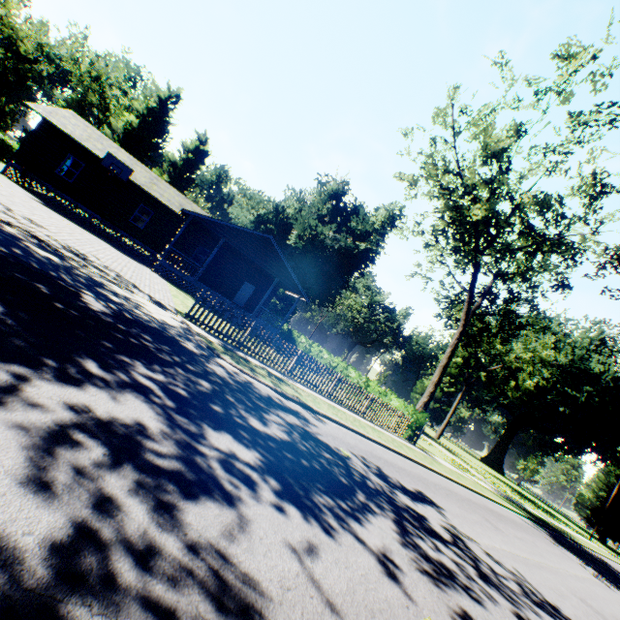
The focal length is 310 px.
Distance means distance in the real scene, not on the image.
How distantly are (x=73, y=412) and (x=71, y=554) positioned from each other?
5.00 feet

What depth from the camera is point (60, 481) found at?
223 cm

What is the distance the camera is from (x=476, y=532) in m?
8.11

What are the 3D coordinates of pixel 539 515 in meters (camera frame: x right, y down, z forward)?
(18.31, 16.46, 24.78)

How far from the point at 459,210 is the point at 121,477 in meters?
22.6

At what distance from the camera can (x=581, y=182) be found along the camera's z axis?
55.6 feet

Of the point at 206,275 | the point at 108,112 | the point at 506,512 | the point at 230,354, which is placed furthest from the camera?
the point at 108,112

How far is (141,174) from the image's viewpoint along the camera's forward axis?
2444 cm

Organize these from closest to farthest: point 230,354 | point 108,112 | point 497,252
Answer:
1. point 230,354
2. point 497,252
3. point 108,112

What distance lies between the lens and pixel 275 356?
1290 cm

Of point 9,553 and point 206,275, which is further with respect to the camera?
point 206,275

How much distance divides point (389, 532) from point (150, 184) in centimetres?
2702

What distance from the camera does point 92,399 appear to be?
3.37m

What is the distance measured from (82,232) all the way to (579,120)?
1066 inches

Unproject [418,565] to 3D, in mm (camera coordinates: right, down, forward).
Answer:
(1556, 3644, 4426)

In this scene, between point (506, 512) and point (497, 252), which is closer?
point (506, 512)

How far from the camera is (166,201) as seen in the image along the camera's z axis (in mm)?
23422

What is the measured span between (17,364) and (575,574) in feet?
56.5

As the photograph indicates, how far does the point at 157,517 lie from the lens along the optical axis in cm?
245

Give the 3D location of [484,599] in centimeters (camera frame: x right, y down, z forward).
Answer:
(264, 436, 468)

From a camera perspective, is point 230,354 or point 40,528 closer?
point 40,528

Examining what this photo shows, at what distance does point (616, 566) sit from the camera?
26375mm

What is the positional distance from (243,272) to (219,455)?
2507cm
